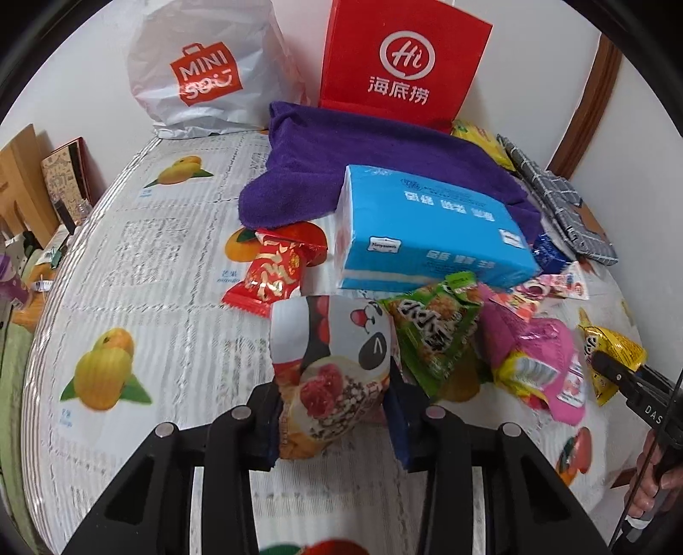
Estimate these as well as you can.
The range from the camera to the panda snack packet at <331, 363> is 8.3 cm.
From the viewpoint of this photo, the point at <497, 349> is 15.1 cm away.
A string stretched from the panda snack packet at <331, 363> to the point at <352, 401> would measure 1.5 cm.
